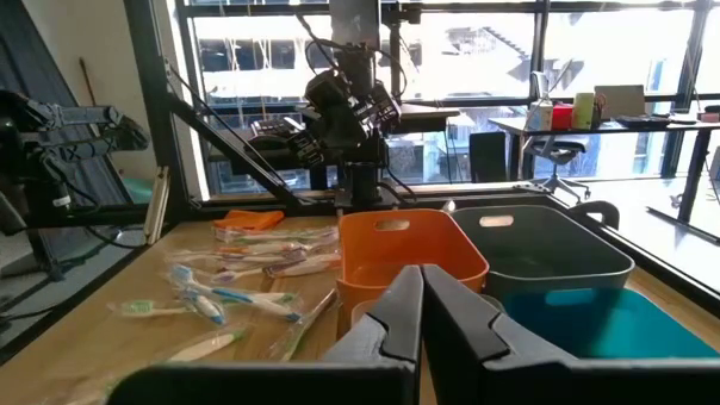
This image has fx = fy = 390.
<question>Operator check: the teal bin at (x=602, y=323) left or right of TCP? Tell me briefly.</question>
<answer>For the teal bin at (x=602, y=323), it's right.</answer>
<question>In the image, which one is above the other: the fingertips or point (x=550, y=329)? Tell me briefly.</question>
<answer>The fingertips appear above point (x=550, y=329) in the image.</answer>
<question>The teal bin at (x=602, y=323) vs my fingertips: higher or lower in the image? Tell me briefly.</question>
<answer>In the image, the teal bin at (x=602, y=323) appears lower than the fingertips.</answer>
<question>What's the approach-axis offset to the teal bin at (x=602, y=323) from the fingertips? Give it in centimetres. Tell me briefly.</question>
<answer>About 20.4 cm.</answer>
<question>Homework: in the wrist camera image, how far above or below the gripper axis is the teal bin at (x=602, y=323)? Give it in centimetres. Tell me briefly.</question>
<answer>Moving 16.7 cm down aligns it.</answer>
